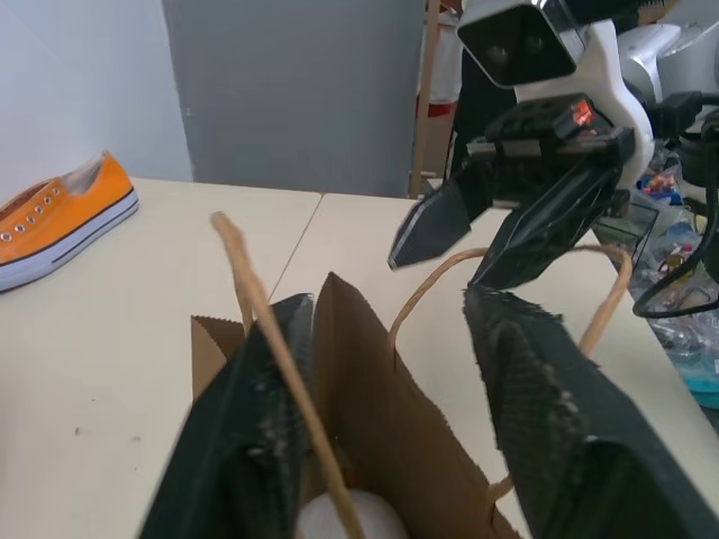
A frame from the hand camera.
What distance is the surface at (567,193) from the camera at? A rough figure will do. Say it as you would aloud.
seventeen centimetres
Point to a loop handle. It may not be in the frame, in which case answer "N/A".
(288,368)
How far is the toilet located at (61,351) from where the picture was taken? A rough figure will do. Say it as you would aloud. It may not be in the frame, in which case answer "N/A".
N/A
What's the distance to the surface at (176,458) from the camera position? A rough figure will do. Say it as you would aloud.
six centimetres
